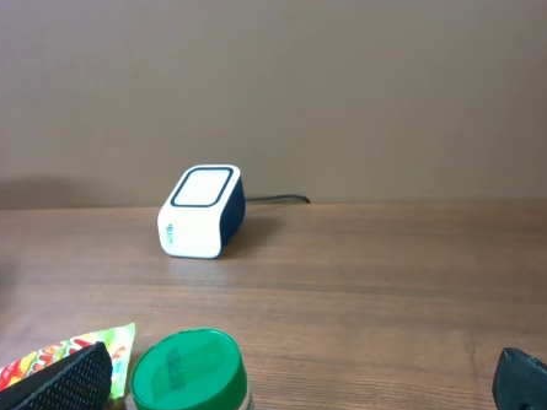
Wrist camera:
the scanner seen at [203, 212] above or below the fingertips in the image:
above
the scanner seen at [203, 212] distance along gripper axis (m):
0.39
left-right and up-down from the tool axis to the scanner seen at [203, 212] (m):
0.13 left; 0.13 down
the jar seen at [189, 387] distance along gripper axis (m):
0.09
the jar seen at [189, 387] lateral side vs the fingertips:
left
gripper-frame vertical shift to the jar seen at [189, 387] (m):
0.10 down
